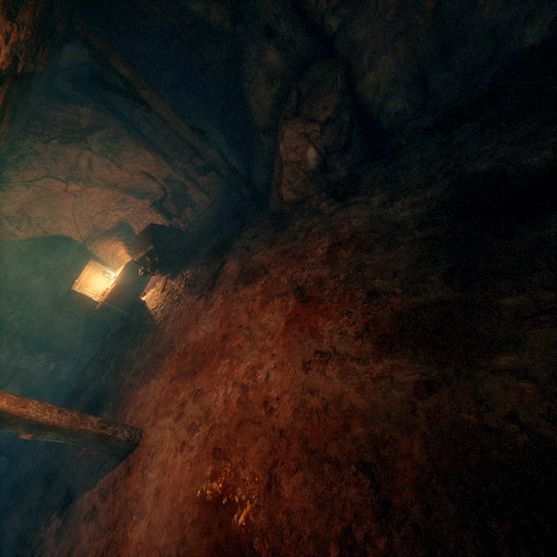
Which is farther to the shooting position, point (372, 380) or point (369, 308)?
point (369, 308)

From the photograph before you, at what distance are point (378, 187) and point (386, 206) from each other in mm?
429

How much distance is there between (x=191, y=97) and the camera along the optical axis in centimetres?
834

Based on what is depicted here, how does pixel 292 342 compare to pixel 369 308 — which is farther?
pixel 292 342

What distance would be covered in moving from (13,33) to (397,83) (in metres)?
5.24

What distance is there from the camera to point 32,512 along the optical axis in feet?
17.2

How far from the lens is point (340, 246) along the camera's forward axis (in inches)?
145

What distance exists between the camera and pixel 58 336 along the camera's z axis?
1095 centimetres

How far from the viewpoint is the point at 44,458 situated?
6867 mm

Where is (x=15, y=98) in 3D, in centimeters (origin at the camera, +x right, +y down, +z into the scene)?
(-455, -310, 481)

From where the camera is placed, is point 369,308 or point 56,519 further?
point 56,519

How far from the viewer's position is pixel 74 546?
400cm

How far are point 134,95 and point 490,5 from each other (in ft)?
20.1

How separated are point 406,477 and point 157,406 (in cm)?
409

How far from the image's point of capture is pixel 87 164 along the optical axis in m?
10.1

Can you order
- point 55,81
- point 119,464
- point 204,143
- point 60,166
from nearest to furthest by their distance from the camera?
point 119,464
point 204,143
point 55,81
point 60,166

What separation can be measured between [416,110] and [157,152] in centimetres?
753

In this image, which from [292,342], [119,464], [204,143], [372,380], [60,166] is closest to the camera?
[372,380]

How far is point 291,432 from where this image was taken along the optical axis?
263 centimetres

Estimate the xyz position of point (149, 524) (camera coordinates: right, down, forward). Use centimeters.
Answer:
(-145, 276, 313)

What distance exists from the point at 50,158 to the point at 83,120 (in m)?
1.75

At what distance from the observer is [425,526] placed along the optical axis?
5.39 ft

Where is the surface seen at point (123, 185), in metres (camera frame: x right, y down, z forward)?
(-6.34, -3.78, 11.37)
